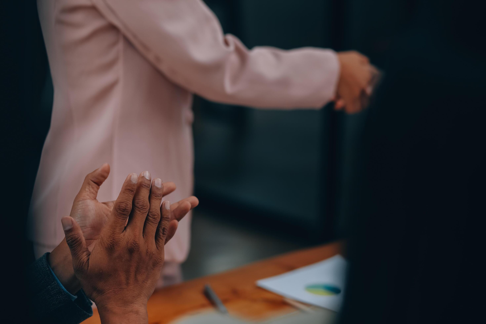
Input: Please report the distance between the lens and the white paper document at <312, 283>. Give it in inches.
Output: ~60.8 in
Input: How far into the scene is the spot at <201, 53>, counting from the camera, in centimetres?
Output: ~136.4 cm
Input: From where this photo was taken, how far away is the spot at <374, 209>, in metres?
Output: ~0.860 m
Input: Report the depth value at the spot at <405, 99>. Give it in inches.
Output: ~33.2 in
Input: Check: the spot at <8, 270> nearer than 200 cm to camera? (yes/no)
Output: Yes
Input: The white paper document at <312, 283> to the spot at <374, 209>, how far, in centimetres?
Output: ~72.0 cm
